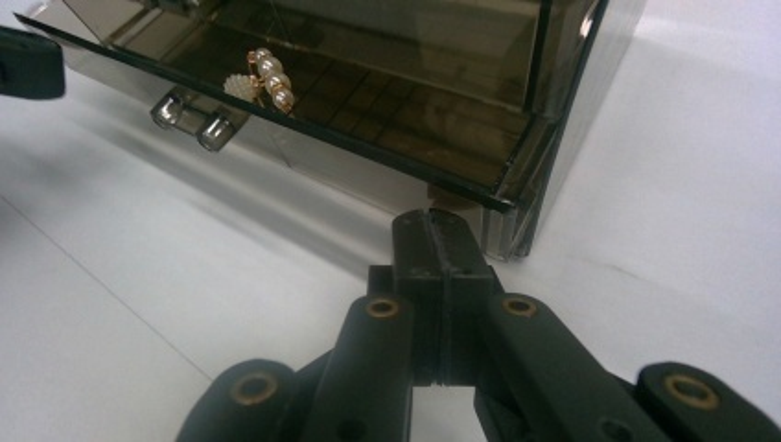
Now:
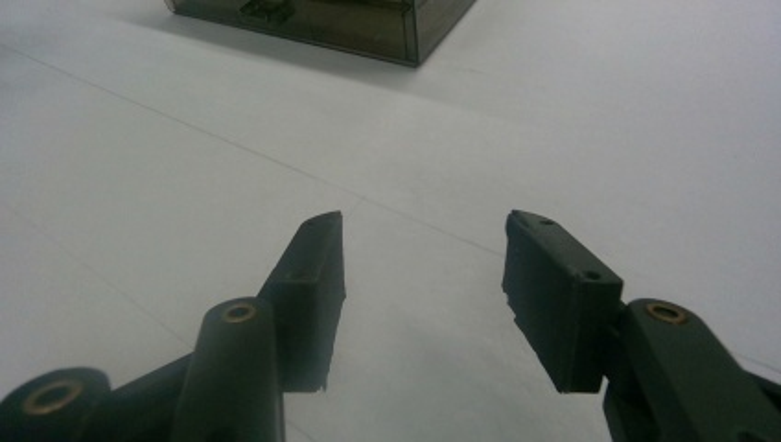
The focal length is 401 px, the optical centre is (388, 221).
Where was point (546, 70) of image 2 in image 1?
[760, 285]
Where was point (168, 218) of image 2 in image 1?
out of view
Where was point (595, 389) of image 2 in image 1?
on the gripper
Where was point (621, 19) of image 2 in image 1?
out of view
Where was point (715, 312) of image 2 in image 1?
out of view
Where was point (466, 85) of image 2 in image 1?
[613, 306]
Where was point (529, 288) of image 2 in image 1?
on the gripper
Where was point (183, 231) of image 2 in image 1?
out of view
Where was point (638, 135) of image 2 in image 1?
out of view
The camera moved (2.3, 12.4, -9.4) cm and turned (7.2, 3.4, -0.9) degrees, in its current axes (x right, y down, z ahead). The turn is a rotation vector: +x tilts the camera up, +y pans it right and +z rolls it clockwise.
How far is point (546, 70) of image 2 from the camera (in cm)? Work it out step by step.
Same point in image 1: (760, 285)
Lens distortion: small
Corrected for the turn = (760, 285) rotated by (-7.2, -3.4, 0.9) degrees = (726, 339)
Shift in y = 339 − 70 = 269 px
Pixels from centre = 339 − 221 = 118 px
Depth = (focal length × move down − pixels from centre × move ahead) ÷ shift = (401 × 12.4 − 118 × (-9.4)) ÷ 269 = (4972.4 − (-1109.2)) ÷ 269 = 6081.6 ÷ 269 = 22.6 cm
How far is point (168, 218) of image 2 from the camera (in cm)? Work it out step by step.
Same point in image 1: out of view, so can't triangulate
Depth ≈ 19.8 cm
